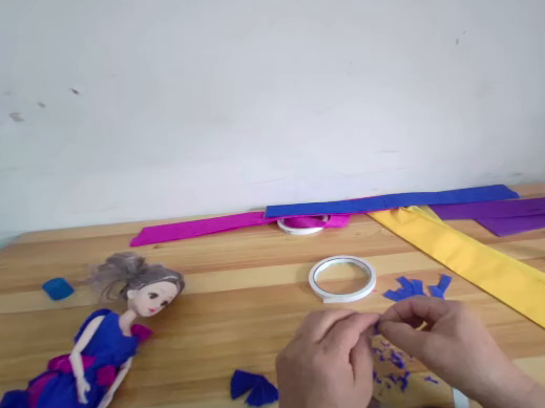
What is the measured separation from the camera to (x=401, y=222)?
0.56 meters

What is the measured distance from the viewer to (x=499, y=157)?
60.7 centimetres

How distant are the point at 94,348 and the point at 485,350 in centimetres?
37.0

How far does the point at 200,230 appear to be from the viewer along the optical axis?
671mm

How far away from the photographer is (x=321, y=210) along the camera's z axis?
2.095 feet

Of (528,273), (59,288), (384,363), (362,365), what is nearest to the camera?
(362,365)

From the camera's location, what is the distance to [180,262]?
58.8 centimetres

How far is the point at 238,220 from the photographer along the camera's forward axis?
2.198ft

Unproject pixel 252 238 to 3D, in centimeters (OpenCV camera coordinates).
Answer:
(-3.0, 7.7, 61.6)

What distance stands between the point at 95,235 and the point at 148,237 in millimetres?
113

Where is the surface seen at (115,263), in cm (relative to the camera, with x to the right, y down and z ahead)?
(-20.2, 10.0, 51.2)

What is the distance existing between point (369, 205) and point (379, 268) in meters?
0.19

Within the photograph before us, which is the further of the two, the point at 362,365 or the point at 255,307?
the point at 255,307

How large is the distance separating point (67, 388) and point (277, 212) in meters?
0.40

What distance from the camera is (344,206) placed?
640mm

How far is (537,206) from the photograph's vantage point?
51.9 centimetres

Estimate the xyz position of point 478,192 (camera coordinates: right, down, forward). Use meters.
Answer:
(0.415, -0.026, 0.602)

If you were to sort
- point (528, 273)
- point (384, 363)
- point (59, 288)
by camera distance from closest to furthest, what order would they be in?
point (384, 363) → point (528, 273) → point (59, 288)

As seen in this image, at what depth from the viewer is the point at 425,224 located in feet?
1.77

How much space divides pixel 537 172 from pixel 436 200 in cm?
26.8

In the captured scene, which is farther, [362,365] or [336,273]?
[336,273]

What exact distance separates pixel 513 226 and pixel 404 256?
0.711 ft
